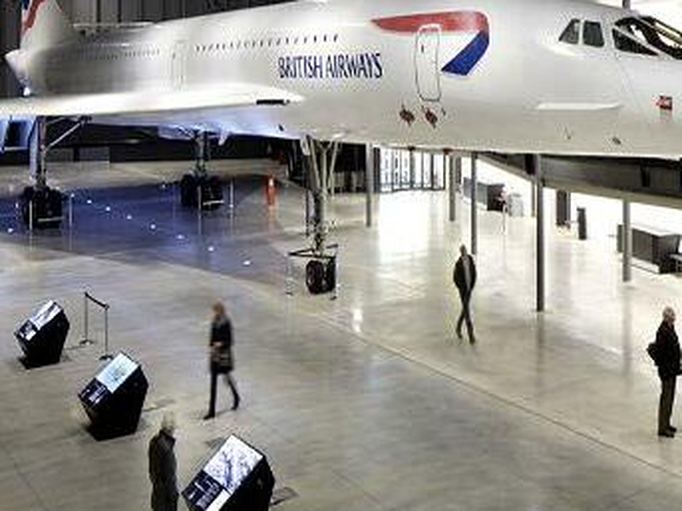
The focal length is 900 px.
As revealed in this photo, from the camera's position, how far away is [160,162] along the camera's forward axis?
4118cm

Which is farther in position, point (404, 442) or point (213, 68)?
point (213, 68)

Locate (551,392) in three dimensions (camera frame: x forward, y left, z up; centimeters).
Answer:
(1146, -268, -174)

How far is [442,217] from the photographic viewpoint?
25.9 m

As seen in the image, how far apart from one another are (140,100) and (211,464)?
484 inches

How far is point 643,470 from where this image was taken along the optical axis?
9.11m

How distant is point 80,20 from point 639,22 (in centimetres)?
3270

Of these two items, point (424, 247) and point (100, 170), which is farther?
point (100, 170)

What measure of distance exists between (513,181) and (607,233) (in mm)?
6104

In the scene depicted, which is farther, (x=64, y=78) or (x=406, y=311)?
(x=64, y=78)

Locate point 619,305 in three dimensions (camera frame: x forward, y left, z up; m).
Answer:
(16.18, -5.06, -0.91)

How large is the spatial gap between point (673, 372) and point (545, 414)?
1629 millimetres

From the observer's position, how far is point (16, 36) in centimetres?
3737

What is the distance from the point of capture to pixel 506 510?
8278 millimetres

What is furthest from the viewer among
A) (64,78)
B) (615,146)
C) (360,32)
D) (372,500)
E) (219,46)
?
(64,78)

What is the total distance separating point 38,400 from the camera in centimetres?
1136

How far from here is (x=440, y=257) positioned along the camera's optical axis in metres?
20.2

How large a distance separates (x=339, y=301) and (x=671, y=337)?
7224mm

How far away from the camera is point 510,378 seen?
39.4ft

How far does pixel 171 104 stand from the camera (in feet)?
57.8

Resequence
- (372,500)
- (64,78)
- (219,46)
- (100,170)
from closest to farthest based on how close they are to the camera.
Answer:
(372,500), (219,46), (64,78), (100,170)

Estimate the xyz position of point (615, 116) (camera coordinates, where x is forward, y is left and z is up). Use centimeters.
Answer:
(1042, -325, 165)

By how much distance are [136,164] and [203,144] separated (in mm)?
14115
